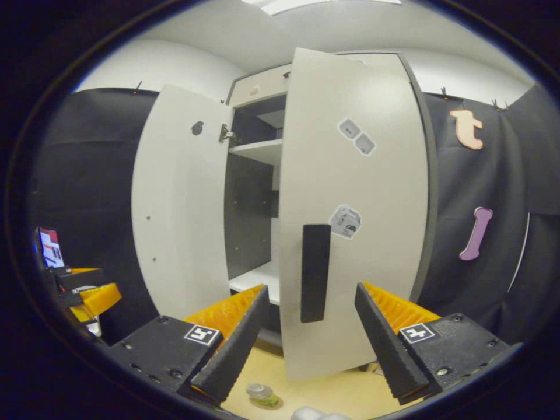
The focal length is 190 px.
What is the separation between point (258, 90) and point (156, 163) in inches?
13.39

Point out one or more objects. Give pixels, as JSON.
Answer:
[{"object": "coaster", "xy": [268, 401]}]

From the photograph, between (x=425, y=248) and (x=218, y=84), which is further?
(x=218, y=84)

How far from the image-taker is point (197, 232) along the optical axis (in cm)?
43.8

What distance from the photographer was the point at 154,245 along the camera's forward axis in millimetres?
336

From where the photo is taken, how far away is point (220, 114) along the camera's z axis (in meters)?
0.436

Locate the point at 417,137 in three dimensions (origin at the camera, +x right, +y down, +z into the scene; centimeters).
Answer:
(23.0, -14.7, 23.4)

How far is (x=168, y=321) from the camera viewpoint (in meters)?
0.073

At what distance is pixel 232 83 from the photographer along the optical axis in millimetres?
466

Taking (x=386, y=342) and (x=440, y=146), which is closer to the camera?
(x=386, y=342)

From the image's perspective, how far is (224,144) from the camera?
0.478 metres

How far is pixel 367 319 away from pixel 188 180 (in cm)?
44.3

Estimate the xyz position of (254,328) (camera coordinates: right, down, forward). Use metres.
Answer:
(-0.021, 0.090, 0.101)

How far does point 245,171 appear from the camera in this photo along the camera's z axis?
22.86 inches

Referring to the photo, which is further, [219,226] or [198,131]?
[219,226]

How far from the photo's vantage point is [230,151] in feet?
1.655

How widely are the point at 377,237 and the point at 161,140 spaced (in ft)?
1.543

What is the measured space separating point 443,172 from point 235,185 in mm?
856
